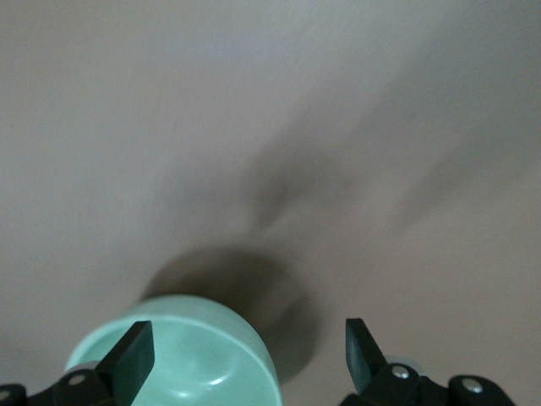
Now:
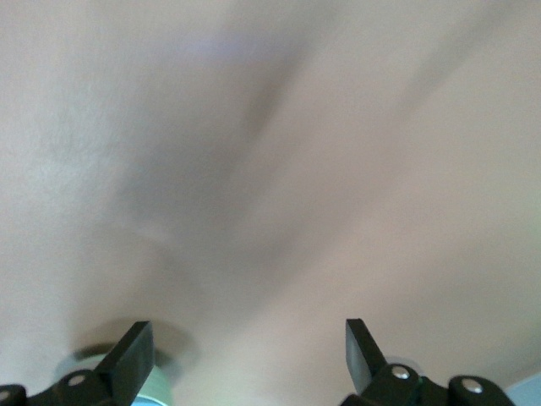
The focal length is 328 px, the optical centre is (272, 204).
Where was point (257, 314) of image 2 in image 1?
[425, 274]
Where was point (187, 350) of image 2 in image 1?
[300, 333]
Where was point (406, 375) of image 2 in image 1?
on the gripper
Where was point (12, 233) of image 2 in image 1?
[155, 43]
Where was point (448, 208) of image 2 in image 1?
out of view
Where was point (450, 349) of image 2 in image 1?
out of view
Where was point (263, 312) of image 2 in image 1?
[435, 272]
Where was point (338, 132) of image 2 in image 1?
out of view
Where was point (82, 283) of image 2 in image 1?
[205, 156]
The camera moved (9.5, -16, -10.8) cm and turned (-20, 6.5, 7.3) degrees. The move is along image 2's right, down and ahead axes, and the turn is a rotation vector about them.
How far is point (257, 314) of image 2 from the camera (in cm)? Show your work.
Match in image 1: (425, 274)
Lens distortion: small
Without the rotation = (425, 274) rotated by (20, -6.5, -7.3) degrees = (381, 141)
Parallax in y = 141 - 314 = -173 px
Pixels from centre = 141 - 204 = -63 px
Depth = (focal length * move down - pixels from centre * move ahead) / parallax = (328 * (-16) - (-63) * (-10.8)) / (-173) = (-5248 - 680.4) / (-173) = -5928.4 / (-173) = 34.3 cm
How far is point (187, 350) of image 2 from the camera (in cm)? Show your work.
Match in image 1: (300, 333)
Lens distortion: small
Without the rotation = (300, 333) rotated by (20, -6.5, -7.3) degrees = (270, 210)
Parallax in y = 210 - 350 = -140 px
Pixels from centre = 210 - 204 = 6 px
Depth = (focal length * move down - pixels from centre * move ahead) / parallax = (328 * (-16) - 6 * (-10.8)) / (-140) = (-5248 - (-64.8)) / (-140) = -5183.2 / (-140) = 37.0 cm
